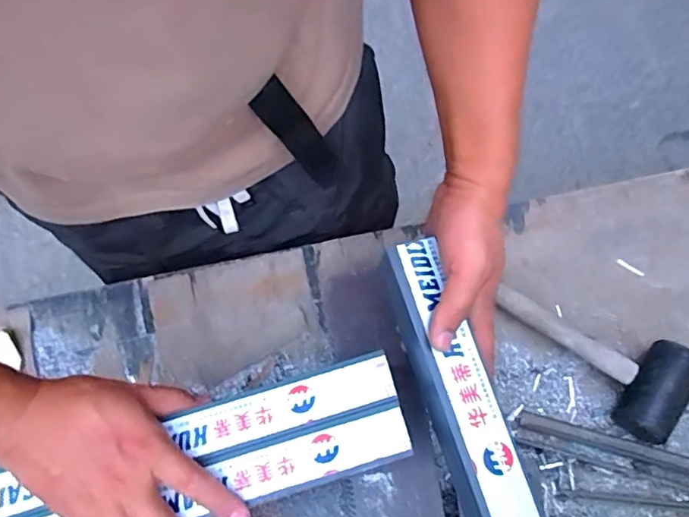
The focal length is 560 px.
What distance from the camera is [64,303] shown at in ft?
2.235

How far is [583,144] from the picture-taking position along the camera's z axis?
1.433 m

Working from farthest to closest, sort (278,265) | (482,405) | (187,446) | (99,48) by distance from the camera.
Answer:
(278,265)
(187,446)
(482,405)
(99,48)

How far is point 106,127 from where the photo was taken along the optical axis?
0.365m

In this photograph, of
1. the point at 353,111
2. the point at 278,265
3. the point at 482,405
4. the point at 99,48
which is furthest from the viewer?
the point at 278,265

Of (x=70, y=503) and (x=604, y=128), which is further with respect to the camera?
(x=604, y=128)

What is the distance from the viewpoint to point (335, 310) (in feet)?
1.856

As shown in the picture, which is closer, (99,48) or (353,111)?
(99,48)

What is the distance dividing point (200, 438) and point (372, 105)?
382mm

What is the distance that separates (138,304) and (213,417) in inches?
10.02

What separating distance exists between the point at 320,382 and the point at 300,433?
44 mm

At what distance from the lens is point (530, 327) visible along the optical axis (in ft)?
2.008

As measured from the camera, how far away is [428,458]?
1.668ft

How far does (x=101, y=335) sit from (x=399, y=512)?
15.78 inches

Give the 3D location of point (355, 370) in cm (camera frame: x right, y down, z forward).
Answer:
(1.1, 9.5, 46.3)

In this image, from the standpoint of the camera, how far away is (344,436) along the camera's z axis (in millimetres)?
447

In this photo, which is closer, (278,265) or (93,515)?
(93,515)

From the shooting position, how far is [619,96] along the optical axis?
147.0 cm

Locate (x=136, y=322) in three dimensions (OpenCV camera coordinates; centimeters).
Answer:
(-23.6, 7.6, 66.8)

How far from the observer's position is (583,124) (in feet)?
4.769

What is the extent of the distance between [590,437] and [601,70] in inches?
49.89

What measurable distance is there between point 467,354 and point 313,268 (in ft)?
0.911

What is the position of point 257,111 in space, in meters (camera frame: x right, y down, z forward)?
(-0.065, -0.113, 0.459)
